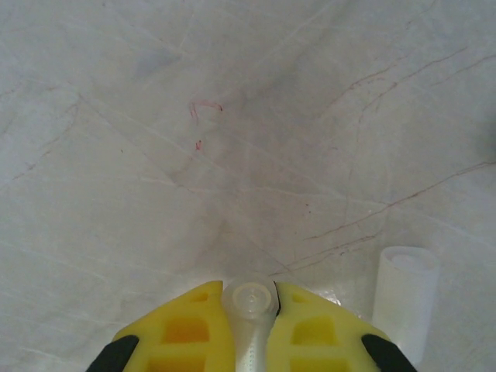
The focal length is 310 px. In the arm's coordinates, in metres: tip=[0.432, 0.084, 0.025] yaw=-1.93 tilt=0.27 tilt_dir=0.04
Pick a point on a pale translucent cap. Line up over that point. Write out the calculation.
Pale translucent cap: pixel (252, 297)
Going straight down, the gripper lands at: (251, 288)
Error right in the picture ≈ 0.002 m
Error up in the picture ≈ 0.008 m, after correcting for the viewing angle (in raw pixels, the point is below the landing spot)
Picture right, in the arm's axes = (cos(yaw), sin(yaw)) = (cos(-1.93), sin(-1.93)) = (-0.352, -0.936)
Picture up, in the arm's axes = (-sin(yaw), cos(yaw)) = (0.936, -0.352)
Move = error right × picture right + error up × picture up = 0.002 × (-0.352, -0.936) + 0.008 × (0.936, -0.352) = (0.007, -0.005) m
Goal = tip + move = (0.432, 0.084) + (0.007, -0.005) = (0.439, 0.079) m
Distance to move = √(0.007² + (-0.005)²) = 0.009 m
Lined up before the move (within 0.02 m)? 0.009 < 0.02, so yes
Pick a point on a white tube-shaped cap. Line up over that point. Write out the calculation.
White tube-shaped cap: pixel (404, 294)
Going straight down, the gripper lands at: (251, 288)
Error right in the picture ≈ 0.046 m
Error up in the picture ≈ 0.003 m
Picture right, in the arm's axes = (cos(yaw), sin(yaw)) = (cos(-1.93), sin(-1.93)) = (-0.352, -0.936)
Picture up, in the arm's axes = (-sin(yaw), cos(yaw)) = (0.936, -0.352)
Move = error right × picture right + error up × picture up = 0.046 × (-0.352, -0.936) + 0.003 × (0.936, -0.352) = (-0.013, -0.044) m
Goal = tip + move = (0.432, 0.084) + (-0.013, -0.044) = (0.419, 0.040) m
Distance to move = √((-0.013)² + (-0.044)²) = 0.046 m
Lined up before the move (within 0.02 m)? 0.046 ≥ 0.02, so no
